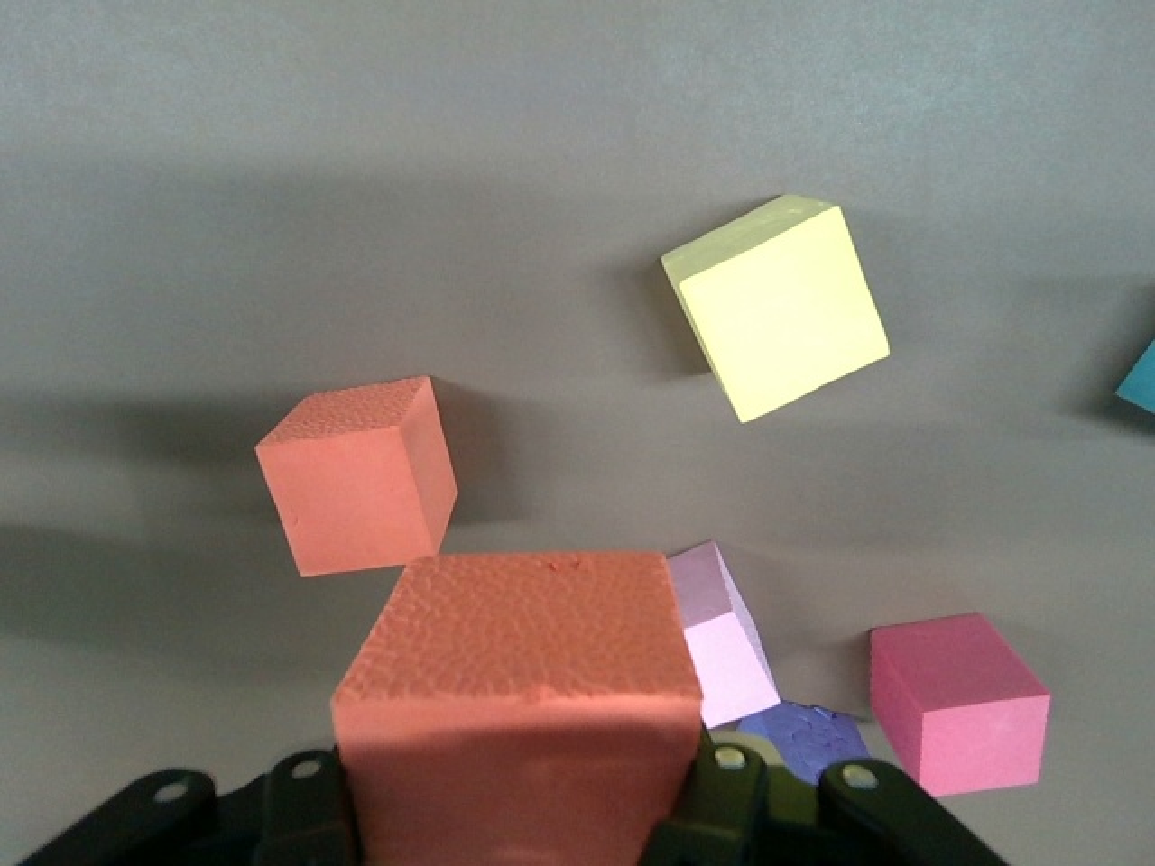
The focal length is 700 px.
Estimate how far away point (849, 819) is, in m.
0.100
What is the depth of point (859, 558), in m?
0.359
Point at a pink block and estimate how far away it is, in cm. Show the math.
Location: (722, 635)
Opposite edges: (688, 549), (744, 717)
Size in the image = √((744 − 688)² + (717 − 549)²) = 177 px
Real size ≈ 8.2 cm
Distance = focal length × real size ÷ size in the image = 700 × 8.2 ÷ 177 = 32.4 cm
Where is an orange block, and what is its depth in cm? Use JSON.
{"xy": [518, 693], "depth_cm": 11.1}
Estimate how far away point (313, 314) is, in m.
0.310
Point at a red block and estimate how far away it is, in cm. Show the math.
Location: (955, 700)
Opposite edges: (873, 716), (1049, 693)
Size in the image = √((1049 − 873)² + (716 − 693)²) = 177 px
Real size ≈ 9.0 cm
Distance = focal length × real size ÷ size in the image = 700 × 9.0 ÷ 177 = 35.6 cm
